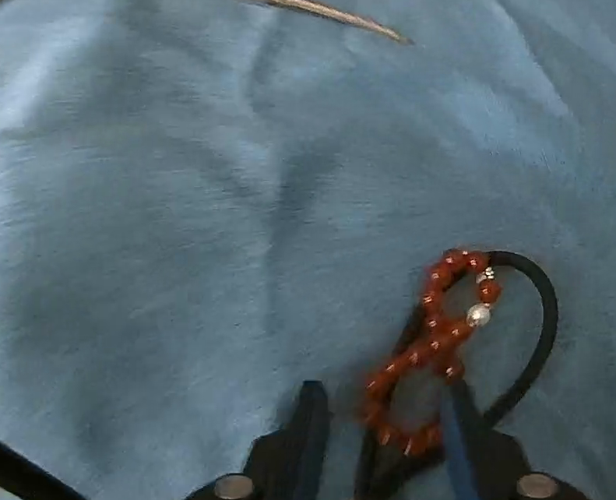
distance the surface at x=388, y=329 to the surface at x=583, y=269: 0.083 m
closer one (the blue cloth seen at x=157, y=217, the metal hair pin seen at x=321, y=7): the blue cloth
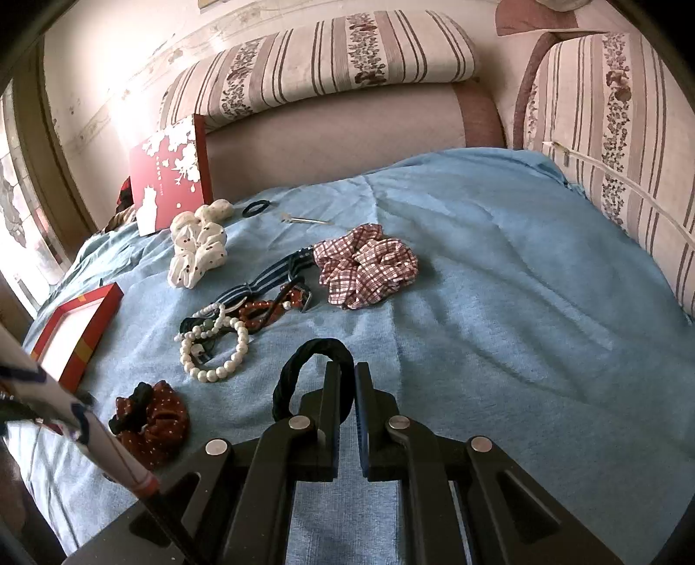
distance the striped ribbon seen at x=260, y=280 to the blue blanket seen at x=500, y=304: 0.223 m
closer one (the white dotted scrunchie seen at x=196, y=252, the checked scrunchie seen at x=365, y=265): the checked scrunchie
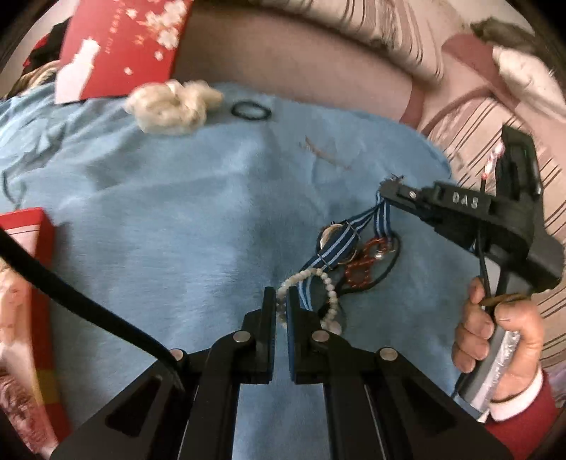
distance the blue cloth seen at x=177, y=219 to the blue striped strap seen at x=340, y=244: 0.136 m
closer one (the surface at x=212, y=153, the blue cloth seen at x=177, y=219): the blue cloth seen at x=177, y=219
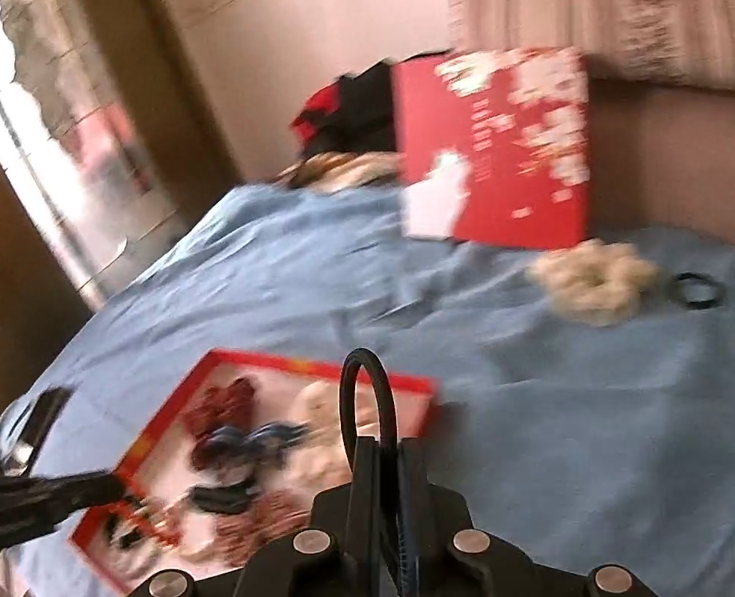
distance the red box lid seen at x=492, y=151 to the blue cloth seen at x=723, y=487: 0.414 m
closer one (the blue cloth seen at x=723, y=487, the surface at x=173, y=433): the blue cloth seen at x=723, y=487
